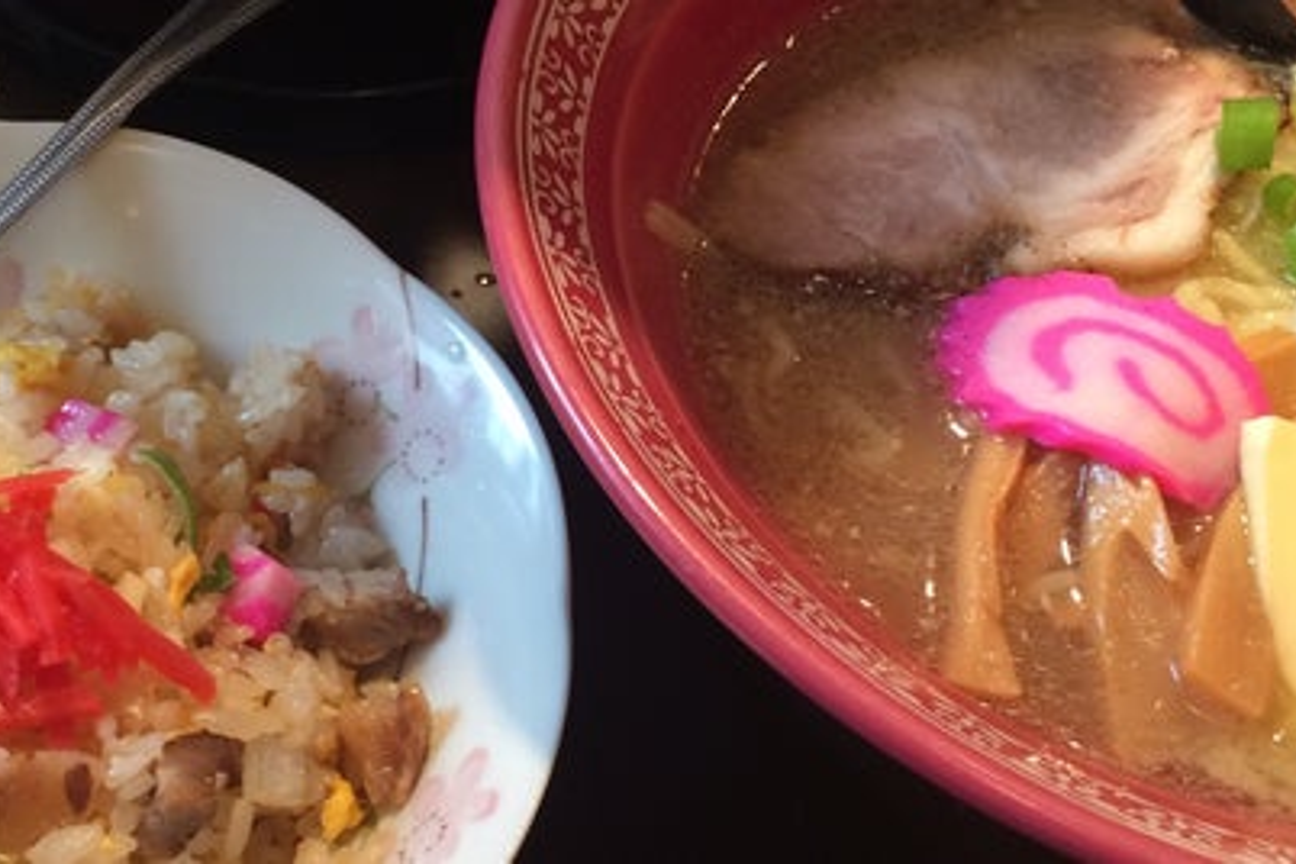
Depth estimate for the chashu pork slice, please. 341mm
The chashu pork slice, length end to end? 79mm
